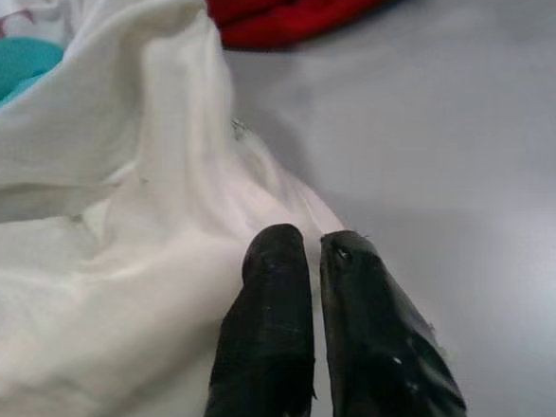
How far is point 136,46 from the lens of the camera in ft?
0.475

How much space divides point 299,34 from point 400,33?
58 millimetres

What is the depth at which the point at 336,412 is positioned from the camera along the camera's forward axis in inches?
2.61

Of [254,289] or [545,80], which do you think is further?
[545,80]

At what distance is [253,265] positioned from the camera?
8.0cm

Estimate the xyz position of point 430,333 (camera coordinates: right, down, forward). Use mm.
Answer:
(28, 23, 68)

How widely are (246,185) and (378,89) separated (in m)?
0.114

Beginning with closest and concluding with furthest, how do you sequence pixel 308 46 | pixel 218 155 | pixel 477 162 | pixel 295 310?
pixel 295 310 < pixel 218 155 < pixel 477 162 < pixel 308 46

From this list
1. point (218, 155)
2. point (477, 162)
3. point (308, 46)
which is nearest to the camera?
point (218, 155)

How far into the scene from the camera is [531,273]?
15.2 centimetres

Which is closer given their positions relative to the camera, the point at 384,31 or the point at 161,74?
the point at 161,74

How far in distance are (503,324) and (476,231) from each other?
0.040m

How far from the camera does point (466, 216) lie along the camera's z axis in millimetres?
169

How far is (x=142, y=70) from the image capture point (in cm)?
14.7

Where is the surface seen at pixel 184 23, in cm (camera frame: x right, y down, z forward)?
(-3.6, -7.0, 14.6)

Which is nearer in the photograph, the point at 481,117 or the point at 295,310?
the point at 295,310

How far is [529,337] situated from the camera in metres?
0.143

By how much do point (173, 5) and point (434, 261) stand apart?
145mm

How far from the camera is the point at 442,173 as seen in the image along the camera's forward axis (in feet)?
0.593

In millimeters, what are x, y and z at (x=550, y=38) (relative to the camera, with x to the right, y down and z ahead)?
(141, -88, 198)

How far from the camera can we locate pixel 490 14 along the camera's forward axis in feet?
0.692

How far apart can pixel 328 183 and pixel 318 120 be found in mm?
40

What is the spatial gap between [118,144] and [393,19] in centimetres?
16.8
